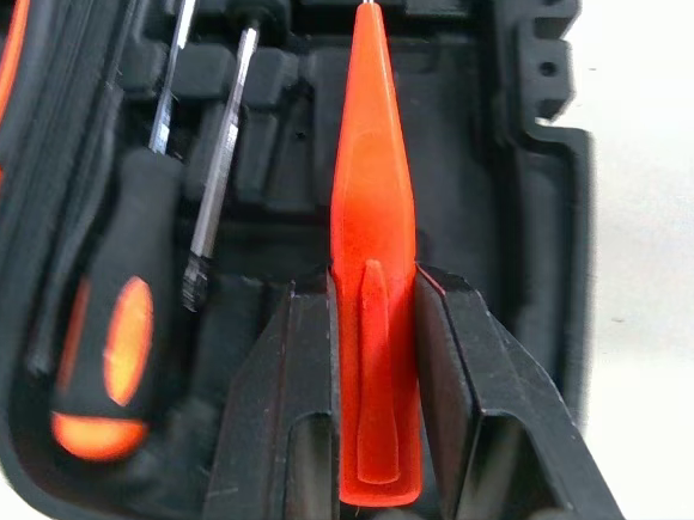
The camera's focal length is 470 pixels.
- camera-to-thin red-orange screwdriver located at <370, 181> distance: 92 millimetres
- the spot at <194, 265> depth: 130 millimetres
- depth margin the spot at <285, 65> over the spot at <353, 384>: 52 millimetres
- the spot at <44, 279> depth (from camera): 123 millimetres
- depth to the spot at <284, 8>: 142 millimetres
